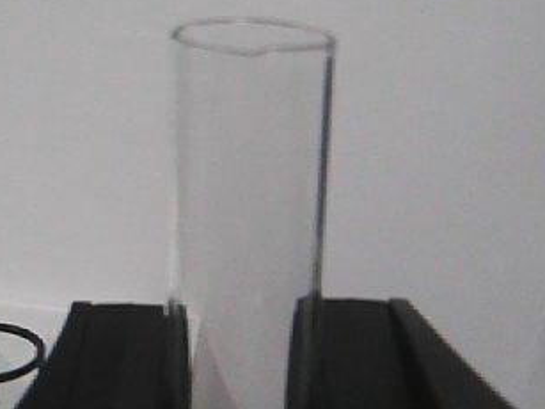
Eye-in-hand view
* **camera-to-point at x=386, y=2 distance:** 590 millimeters
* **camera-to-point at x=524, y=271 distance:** 629 millimeters
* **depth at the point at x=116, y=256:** 651 millimeters
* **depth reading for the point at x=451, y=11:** 588 millimeters
